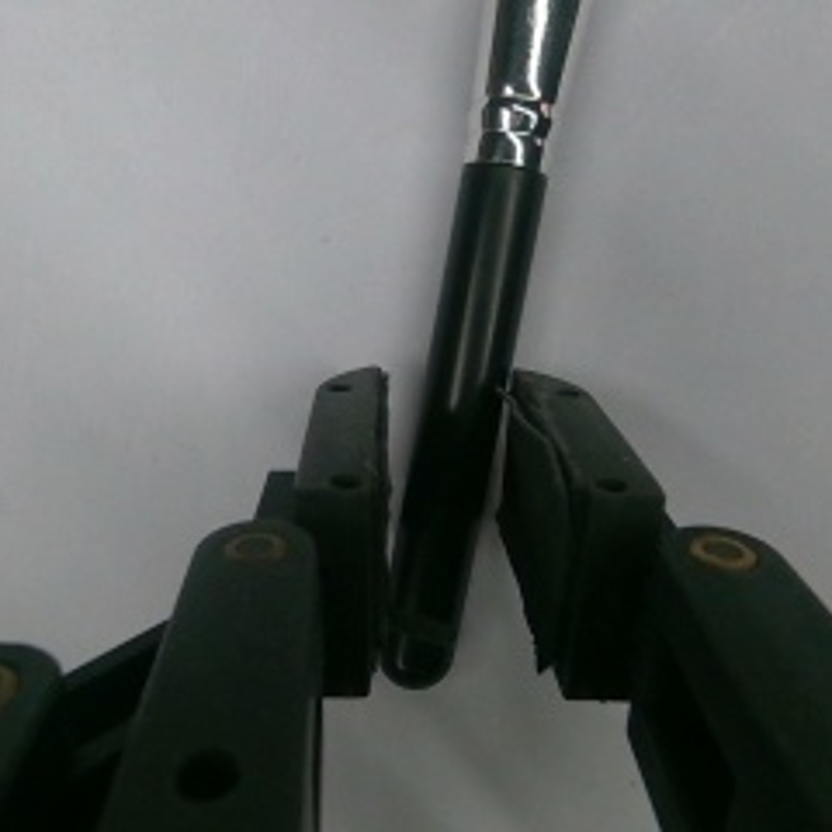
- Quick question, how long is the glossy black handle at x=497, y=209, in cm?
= 6.3
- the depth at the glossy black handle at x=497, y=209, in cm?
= 8.7
